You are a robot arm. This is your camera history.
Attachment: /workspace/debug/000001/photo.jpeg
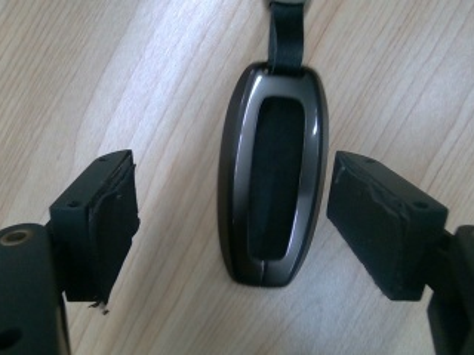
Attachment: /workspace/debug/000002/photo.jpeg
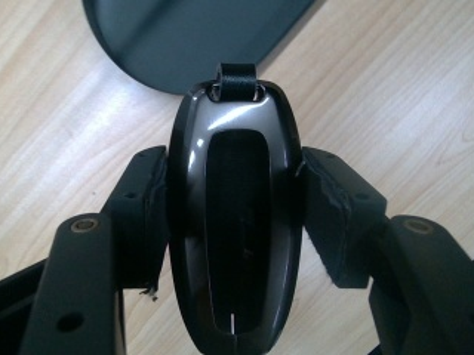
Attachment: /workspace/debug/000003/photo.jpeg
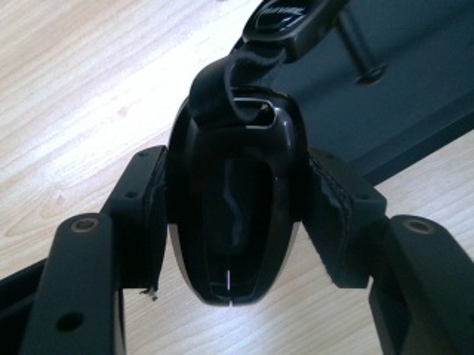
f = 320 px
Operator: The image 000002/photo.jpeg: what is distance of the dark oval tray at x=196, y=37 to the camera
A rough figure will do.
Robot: roughly 26 cm
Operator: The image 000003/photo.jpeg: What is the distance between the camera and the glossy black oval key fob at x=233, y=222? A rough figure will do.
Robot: roughly 11 cm
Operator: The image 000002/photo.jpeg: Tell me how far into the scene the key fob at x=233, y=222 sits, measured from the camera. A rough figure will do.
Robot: roughly 10 cm
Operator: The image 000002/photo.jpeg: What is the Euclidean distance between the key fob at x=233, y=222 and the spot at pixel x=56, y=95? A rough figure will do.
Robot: roughly 23 cm
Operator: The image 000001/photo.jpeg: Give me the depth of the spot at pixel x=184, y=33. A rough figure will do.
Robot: roughly 14 cm
